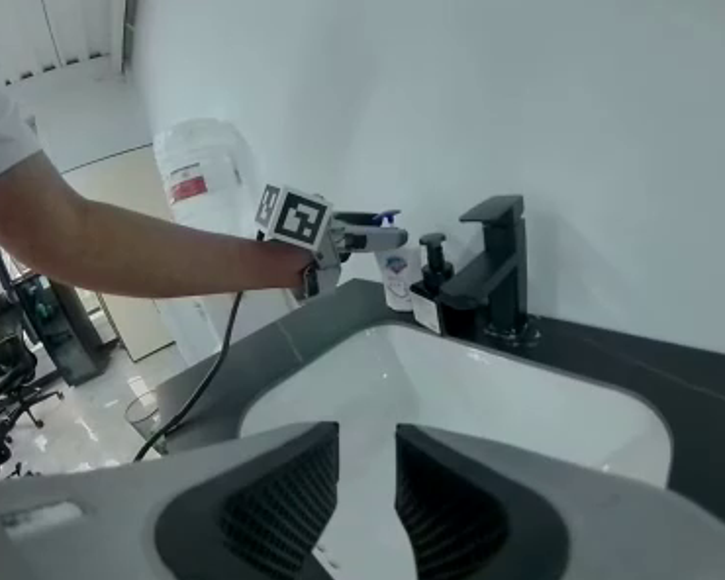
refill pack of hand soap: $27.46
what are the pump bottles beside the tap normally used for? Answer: they're normally used for dispensing liquid soap or hand wash.
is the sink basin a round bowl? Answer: no, it's rectangular with rounded corners
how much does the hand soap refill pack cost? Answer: $27.46
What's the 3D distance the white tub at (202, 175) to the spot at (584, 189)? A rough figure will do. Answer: 986 mm
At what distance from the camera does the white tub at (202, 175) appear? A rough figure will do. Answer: 845 mm
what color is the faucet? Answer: the faucet is black.
